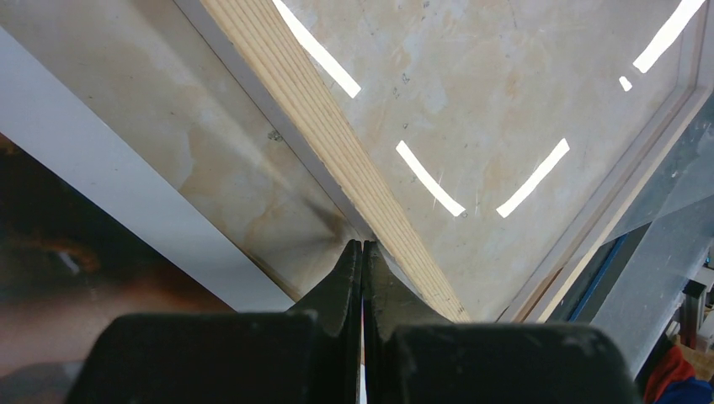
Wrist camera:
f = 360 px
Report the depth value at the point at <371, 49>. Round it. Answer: roughly 5 inches
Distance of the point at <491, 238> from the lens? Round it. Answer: roughly 9 inches
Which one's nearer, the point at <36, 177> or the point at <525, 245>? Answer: the point at <36, 177>
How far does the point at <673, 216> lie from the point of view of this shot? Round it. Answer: roughly 18 inches
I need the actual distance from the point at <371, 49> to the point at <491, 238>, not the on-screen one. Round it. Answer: roughly 6 inches
